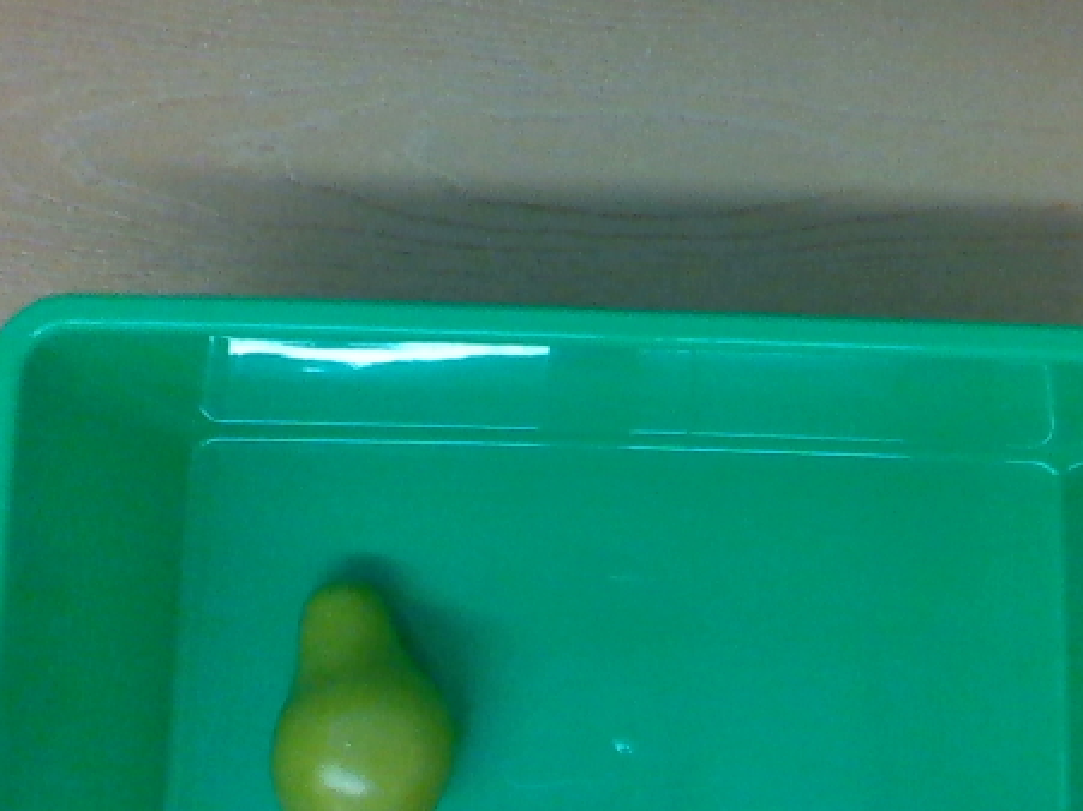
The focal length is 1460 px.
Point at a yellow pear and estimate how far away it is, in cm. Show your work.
Pixel: (366, 728)
Edges: (290, 703), (453, 742)
Apparent size = √((453 − 290)² + (742 − 703)²) = 168 px
Physical size ≈ 5.8 cm
Distance from the camera = focal length × physical size ÷ apparent size = 1460 × 5.8 ÷ 168 = 50.4 cm
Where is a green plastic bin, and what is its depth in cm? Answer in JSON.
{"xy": [839, 637], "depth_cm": 57.3}
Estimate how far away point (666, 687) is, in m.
0.568
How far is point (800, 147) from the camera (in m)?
0.596
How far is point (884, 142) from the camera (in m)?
0.598
